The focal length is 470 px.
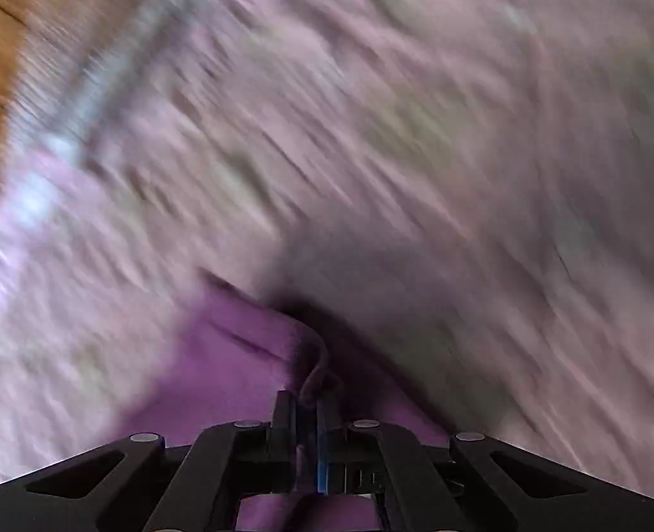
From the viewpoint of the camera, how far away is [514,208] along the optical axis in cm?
15.8

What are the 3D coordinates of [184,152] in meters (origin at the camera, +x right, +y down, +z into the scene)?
(-0.093, -0.076, 0.297)

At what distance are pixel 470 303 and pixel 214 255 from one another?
133mm

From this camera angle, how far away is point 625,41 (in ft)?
0.513

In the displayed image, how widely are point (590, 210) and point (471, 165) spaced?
50mm

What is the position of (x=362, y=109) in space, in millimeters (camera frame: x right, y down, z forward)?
(17, -75, 220)

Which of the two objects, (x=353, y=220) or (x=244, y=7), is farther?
(x=244, y=7)

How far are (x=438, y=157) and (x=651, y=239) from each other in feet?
0.291

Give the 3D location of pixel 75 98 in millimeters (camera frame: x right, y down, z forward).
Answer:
(-239, -166, 391)

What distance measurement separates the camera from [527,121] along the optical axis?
168 mm

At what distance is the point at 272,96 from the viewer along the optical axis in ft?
0.877

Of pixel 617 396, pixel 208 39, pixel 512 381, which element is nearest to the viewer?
pixel 617 396

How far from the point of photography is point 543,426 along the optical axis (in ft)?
0.408

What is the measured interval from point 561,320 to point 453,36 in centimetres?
15.1

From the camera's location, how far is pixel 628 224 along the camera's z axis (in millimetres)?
133

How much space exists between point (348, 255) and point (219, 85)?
0.192 metres

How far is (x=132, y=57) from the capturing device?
392mm

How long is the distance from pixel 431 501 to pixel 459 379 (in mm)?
88

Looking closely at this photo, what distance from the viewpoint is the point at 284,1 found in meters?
0.319

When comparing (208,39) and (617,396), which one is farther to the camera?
(208,39)

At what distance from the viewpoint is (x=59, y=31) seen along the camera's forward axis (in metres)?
0.374

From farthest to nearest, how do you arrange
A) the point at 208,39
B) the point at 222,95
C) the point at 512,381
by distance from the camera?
the point at 208,39 > the point at 222,95 > the point at 512,381
